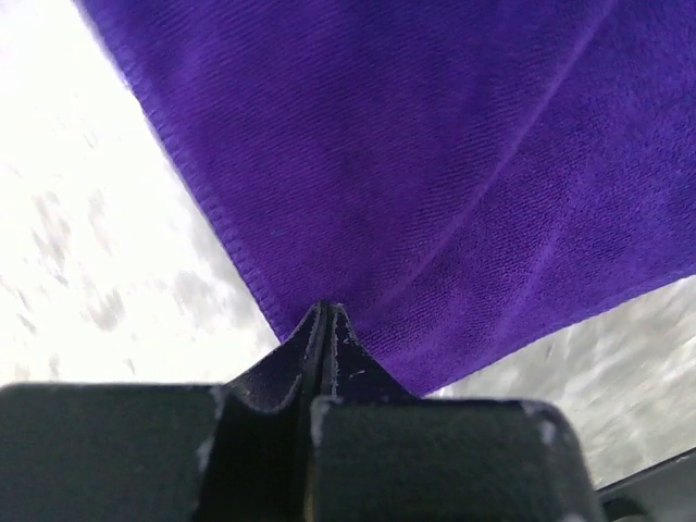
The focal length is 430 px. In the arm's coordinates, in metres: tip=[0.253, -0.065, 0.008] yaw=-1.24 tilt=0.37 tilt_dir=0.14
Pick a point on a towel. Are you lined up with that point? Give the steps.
Towel: at (435, 163)
Spot straight below the gripper: (329, 308)
Offset right in the image ≈ 0.032 m
Offset up in the image ≈ 0.053 m
Image right, in the arm's axes = (cos(yaw), sin(yaw)) = (cos(-1.24), sin(-1.24)) = (0.325, -0.946)
Image up, in the arm's axes = (-sin(yaw), cos(yaw)) = (0.946, 0.325)
Move = offset right × image right + offset up × image up = 0.032 × (0.325, -0.946) + 0.053 × (0.946, 0.325) = (0.061, -0.013) m
New position = tip + move = (0.253, -0.065) + (0.061, -0.013) = (0.314, -0.078) m
Length of the move = √(0.061² + (-0.013)²) = 0.062 m
Lined up (within 0.02 m)? 0.062 ≥ 0.02, so no
